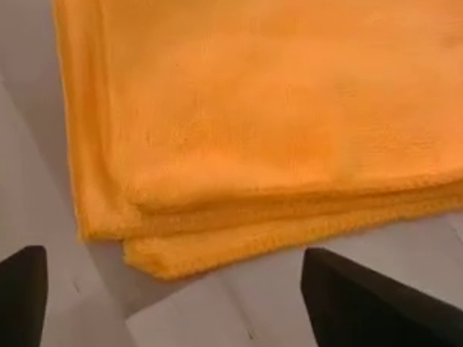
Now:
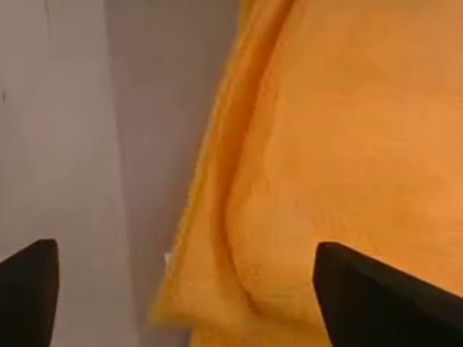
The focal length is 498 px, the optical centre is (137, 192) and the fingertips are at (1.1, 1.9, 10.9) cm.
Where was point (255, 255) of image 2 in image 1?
[132, 182]
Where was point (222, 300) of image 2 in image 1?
[115, 214]
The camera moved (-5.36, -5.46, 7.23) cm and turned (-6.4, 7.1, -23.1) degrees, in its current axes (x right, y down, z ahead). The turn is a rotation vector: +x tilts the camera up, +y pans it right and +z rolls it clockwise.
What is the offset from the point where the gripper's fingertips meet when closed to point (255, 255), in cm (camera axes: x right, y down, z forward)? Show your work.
Match in image 1: (132, 182)
Lens distortion: small
Without the rotation = (132, 182) rotated by (6.4, -7.1, 23.1) degrees = (87, 114)
Parallax in x = 87 - 255 = -168 px
Pixels from centre = 87 - 137 = -50 px
Depth = (focal length * move right - pixels from centre * move ahead) / parallax = (498 * (-5.36) - (-50) * 7.23) / (-168) = (-2669.28 - (-361.5)) / (-168) = -2307.78 / (-168) = 13.7 cm
Right of the camera = (x - centre x) * depth / focal length = (255 - 137) * 13.7 / 498 = 3.2 cm
Down from the camera = (y - centre y) * depth / focal length = (255 - 192) * 13.7 / 498 = 1.7 cm
From the fingertips = (right, down, depth) - fingertips = (3.2, 1.7, 13.7) - (1.1, 1.9, 10.9) = (2.1, -0.2, 2.8) cm
Between the fingers? no
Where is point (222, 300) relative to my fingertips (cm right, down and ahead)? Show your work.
Match in image 1: (115, 214)
Lens distortion: small
Without the rotation = (115, 214) rotated by (6.4, -7.1, 23.1) degrees = (58, 137)
Parallax in x = 58 - 222 = -164 px
Pixels from centre = 58 - 137 = -79 px
Depth = (focal length * move right - pixels from centre * move ahead) / parallax = (498 * (-5.36) - (-79) * 7.23) / (-164) = (-2669.28 - (-571.17)) / (-164) = -2098.11 / (-164) = 12.8 cm
Right of the camera = (x - centre x) * depth / focal length = (222 - 137) * 12.8 / 498 = 2.2 cm
Down from the camera = (y - centre y) * depth / focal length = (300 - 192) * 12.8 / 498 = 2.8 cm
From the fingertips = (right, down, depth) - fingertips = (2.2, 2.8, 12.8) - (1.1, 1.9, 10.9) = (1.1, 0.9, 1.9) cm
Between the fingers? maybe
